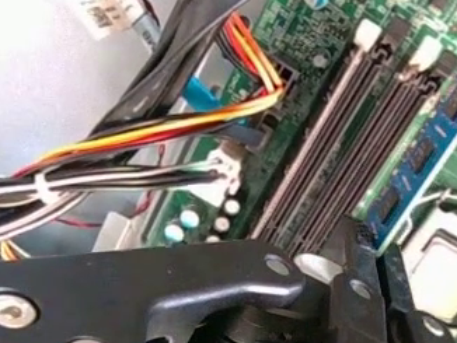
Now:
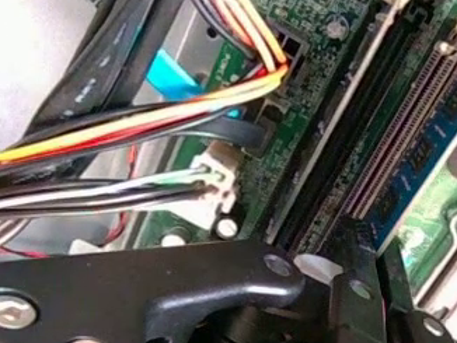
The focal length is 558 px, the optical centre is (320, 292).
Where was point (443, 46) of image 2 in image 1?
[400, 76]
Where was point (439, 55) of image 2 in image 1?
[398, 81]
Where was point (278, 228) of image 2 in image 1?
[272, 209]
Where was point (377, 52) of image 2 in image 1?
[350, 79]
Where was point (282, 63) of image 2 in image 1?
[279, 86]
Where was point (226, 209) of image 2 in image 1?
[232, 192]
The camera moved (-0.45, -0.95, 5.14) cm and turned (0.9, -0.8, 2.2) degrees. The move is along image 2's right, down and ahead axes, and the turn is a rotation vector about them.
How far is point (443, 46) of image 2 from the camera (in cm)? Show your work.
In image 1: (400, 76)
Lens distortion: small
With the camera's turn undone = (400, 76) rotated by (-0.9, 0.8, -2.2) degrees = (399, 83)
Disparity in x = 399 − 443 = -44 px
Pixels from centre = 399 − 320 = 79 px
Depth = (focal length × move right − pixels from centre × move ahead) ÷ disparity = (558 × (-0.45) − 79 × 5.14) ÷ (-44) = (-251.1 − 406.06) ÷ (-44) = -657.16 ÷ (-44) = 14.9 cm
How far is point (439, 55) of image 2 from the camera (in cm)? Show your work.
In image 1: (398, 81)
Lens distortion: small
With the camera's turn undone = (398, 81) rotated by (-0.9, 0.8, -2.2) degrees = (398, 88)
Disparity in x = 398 − 439 = -41 px
Pixels from centre = 398 − 320 = 78 px
Depth = (focal length × move right − pixels from centre × move ahead) ÷ disparity = (558 × (-0.45) − 78 × 5.14) ÷ (-41) = (-251.1 − 400.92) ÷ (-41) = -652.02 ÷ (-41) = 15.9 cm
